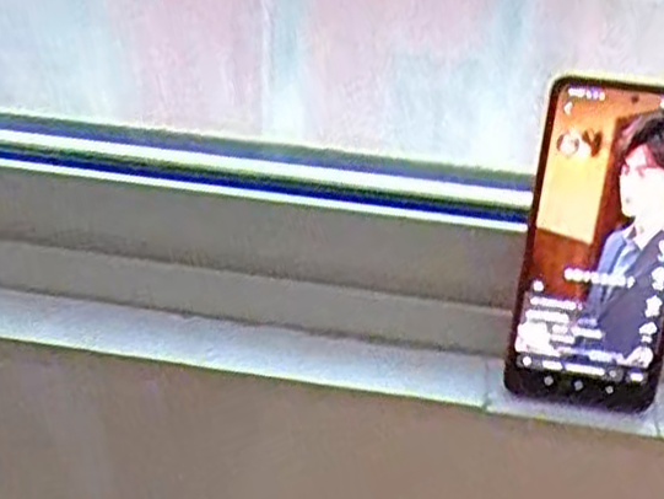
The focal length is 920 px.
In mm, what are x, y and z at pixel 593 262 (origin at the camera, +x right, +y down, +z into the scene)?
(129, 6, 455)

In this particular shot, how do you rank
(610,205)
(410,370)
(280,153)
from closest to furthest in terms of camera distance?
(610,205) → (410,370) → (280,153)

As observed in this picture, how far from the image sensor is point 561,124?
0.432m

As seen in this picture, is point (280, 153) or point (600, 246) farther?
point (280, 153)

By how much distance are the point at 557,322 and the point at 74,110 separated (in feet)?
1.031

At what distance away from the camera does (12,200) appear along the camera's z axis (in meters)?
0.534

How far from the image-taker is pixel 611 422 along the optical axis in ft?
1.563

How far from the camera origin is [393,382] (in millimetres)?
487

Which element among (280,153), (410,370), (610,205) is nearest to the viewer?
(610,205)

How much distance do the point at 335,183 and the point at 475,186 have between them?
0.260ft

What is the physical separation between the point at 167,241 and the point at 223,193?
0.046 meters

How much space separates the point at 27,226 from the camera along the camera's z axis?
1.756 feet

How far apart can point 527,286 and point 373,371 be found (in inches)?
3.76

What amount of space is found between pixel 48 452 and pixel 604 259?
35.2 centimetres

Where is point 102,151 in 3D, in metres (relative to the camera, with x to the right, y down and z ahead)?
(-0.136, -0.058, 0.549)

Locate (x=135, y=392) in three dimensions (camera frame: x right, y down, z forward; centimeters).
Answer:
(-11.0, 8.0, 52.0)

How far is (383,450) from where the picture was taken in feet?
1.713

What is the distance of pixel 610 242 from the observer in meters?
0.446

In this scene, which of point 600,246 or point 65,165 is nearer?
point 600,246

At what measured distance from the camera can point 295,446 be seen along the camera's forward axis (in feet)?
1.703

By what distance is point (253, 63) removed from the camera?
0.529m

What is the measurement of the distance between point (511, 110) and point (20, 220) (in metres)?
0.305

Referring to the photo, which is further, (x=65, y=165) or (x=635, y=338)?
(x=65, y=165)
